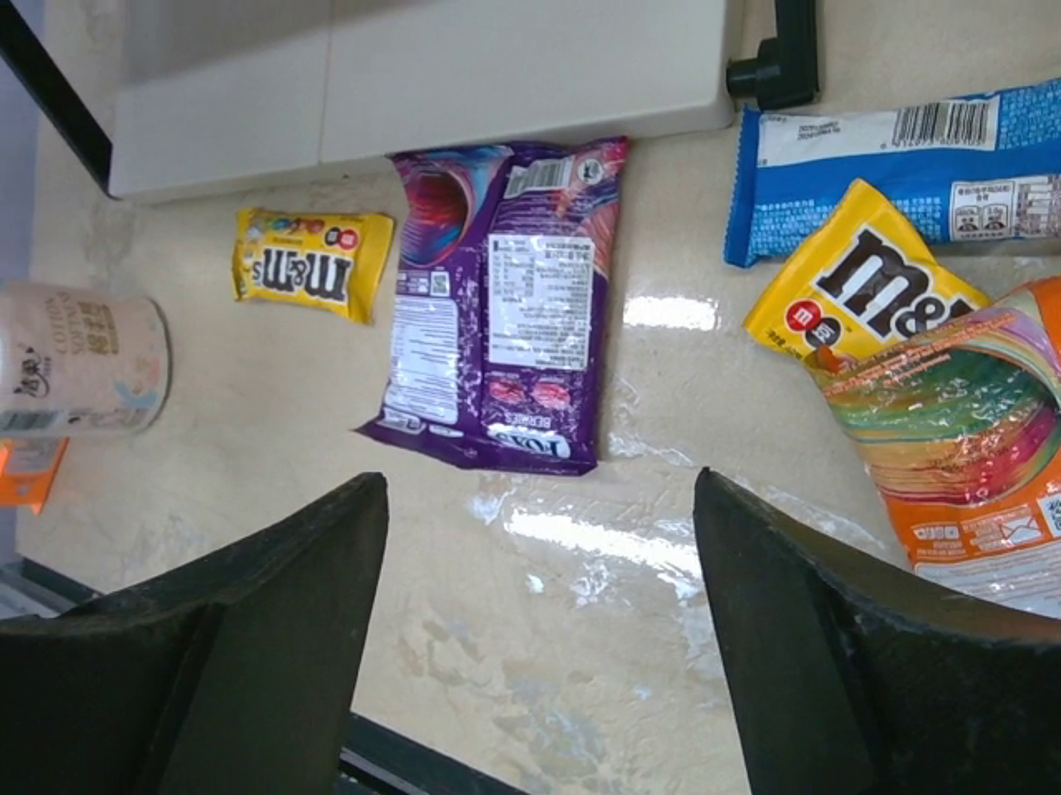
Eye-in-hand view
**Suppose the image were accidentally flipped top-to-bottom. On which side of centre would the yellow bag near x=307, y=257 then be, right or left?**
Left

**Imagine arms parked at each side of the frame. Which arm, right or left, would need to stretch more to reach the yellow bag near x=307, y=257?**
Right

